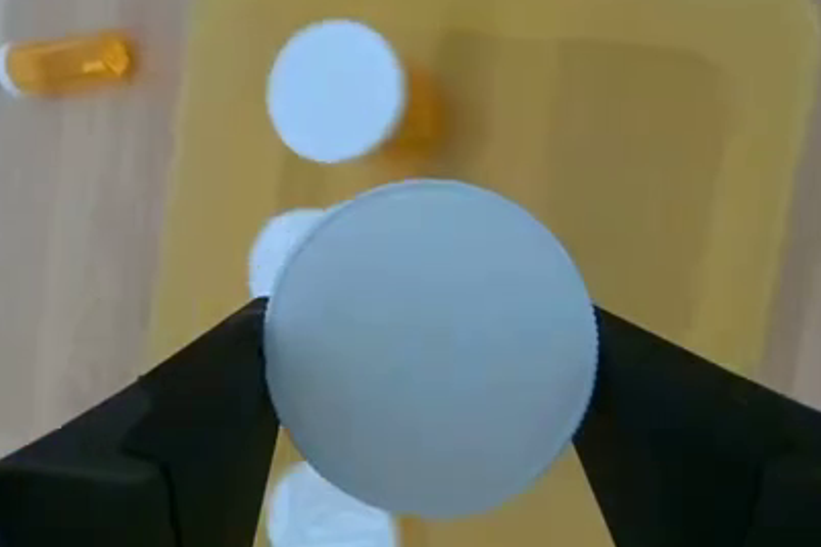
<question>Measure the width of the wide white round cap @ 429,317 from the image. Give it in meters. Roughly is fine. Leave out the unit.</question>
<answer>0.04</answer>
